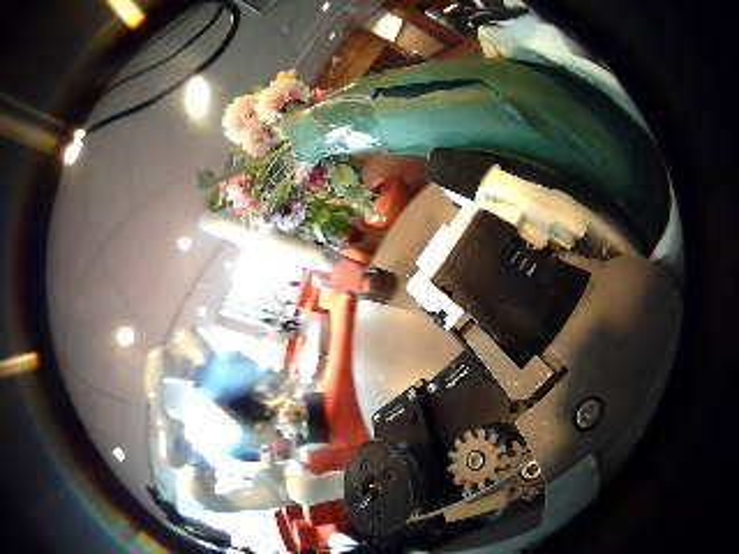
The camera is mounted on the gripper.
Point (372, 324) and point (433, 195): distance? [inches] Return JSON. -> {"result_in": 20.1}
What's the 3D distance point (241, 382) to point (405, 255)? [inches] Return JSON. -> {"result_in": 22.2}
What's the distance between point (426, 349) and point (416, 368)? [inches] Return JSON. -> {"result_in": 2.1}
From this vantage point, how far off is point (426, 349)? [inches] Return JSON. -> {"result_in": 15.2}
